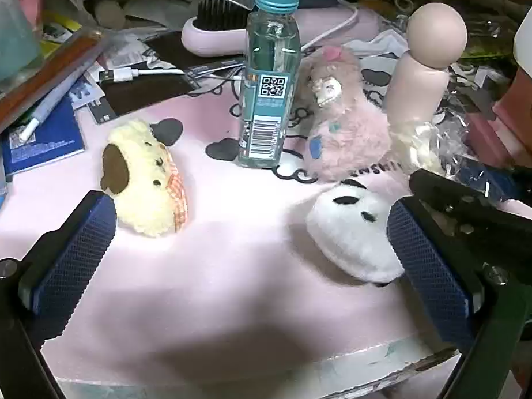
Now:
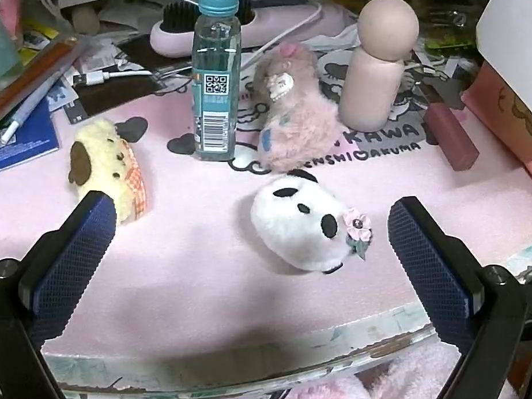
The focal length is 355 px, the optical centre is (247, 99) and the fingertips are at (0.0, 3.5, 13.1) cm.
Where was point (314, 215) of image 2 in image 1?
[379, 223]
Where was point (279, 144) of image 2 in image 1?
[330, 152]
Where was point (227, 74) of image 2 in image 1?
[286, 76]
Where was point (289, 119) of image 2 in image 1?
[340, 125]
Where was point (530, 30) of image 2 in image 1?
out of view
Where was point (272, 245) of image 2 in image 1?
[334, 255]
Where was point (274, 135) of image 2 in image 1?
[325, 142]
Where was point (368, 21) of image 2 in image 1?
[418, 27]
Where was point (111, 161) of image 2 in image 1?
[151, 166]
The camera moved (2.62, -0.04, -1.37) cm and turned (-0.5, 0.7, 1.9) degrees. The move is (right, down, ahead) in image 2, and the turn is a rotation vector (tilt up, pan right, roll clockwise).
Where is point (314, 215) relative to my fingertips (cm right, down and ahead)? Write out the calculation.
Same point in image 1: (379, 223)
Lens distortion: too large to triangulate
Estimated depth: about 16.5 cm
Right of the camera: about 3.3 cm
Down from the camera: about 5.7 cm
Offset = (right, down, depth) - fingertips = (3.3, 5.7, 16.5) - (0.0, 3.5, 13.1) = (3.3, 2.2, 3.4) cm
Is that point where the fingertips would close? no
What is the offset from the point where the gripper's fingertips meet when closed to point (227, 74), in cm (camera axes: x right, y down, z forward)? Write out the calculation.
Same point in image 1: (286, 76)
Lens distortion: small
With the camera's turn undone = (286, 76) rotated by (0.5, -0.7, -1.9) degrees = (281, 72)
Parallax in x = 281 - 227 = 54 px
Pixels from centre = 281 - 247 = 34 px
Depth = (focal length * move right - pixels from centre * move ahead) / parallax = (355 * 2.62 - 34 * (-1.37)) / 54 = (930.1 - (-46.58)) / 54 = 976.68 / 54 = 18.1 cm
Right of the camera = (x - centre x) * depth / focal length = (227 - 247) * 18.1 / 355 = -1.0 cm
Down from the camera = (y - centre y) * depth / focal length = (74 - 99) * 18.1 / 355 = -1.3 cm
Offset = (right, down, depth) - fingertips = (-1.0, -1.3, 18.1) - (0.0, 3.5, 13.1) = (-1.0, -4.8, 5.0) cm
Is that point where the fingertips would close? no
